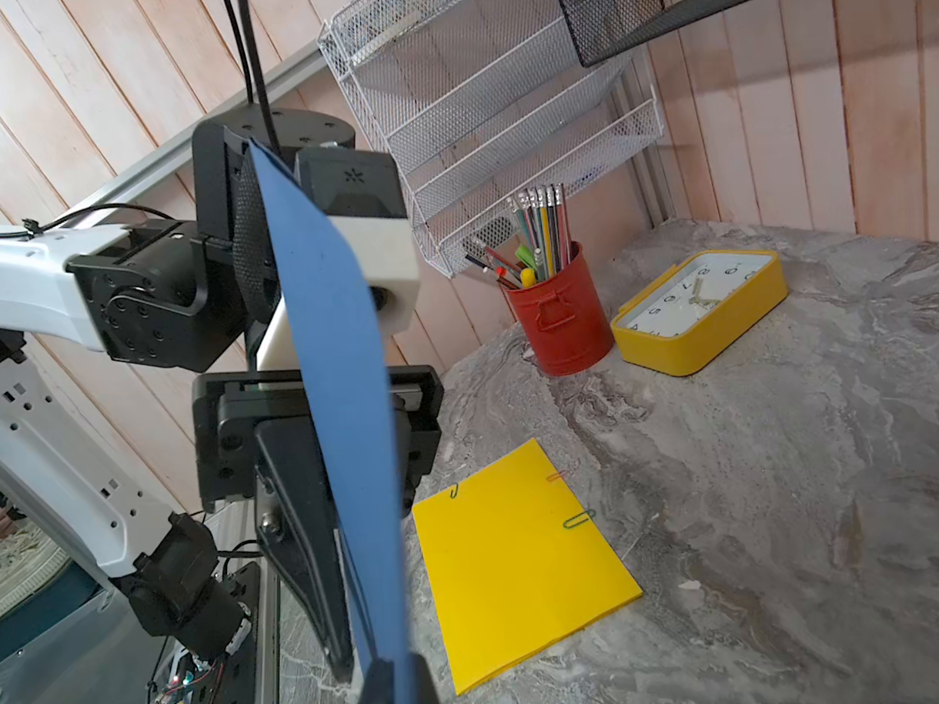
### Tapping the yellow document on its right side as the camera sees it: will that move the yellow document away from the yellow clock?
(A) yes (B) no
A

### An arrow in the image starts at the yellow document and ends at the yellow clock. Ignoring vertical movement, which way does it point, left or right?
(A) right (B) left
A

